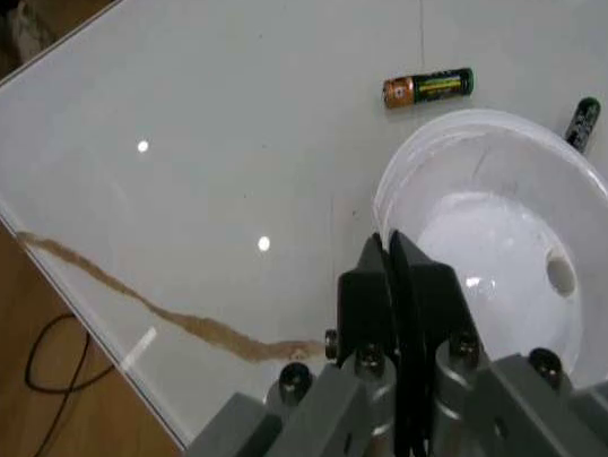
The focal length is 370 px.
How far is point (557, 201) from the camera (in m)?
0.147
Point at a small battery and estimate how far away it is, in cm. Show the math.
Position in the image: (414, 88)
Edge pixels: (383, 95), (473, 79)
Span in the image = sqrt((473 - 383)^2 + (95 - 79)^2) = 91 px
True span ≈ 4.3 cm
Distance = focal length * true span / span in the image = 370 * 4.3 / 91 = 17.5 cm
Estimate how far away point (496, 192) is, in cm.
15.5
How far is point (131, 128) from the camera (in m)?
0.177
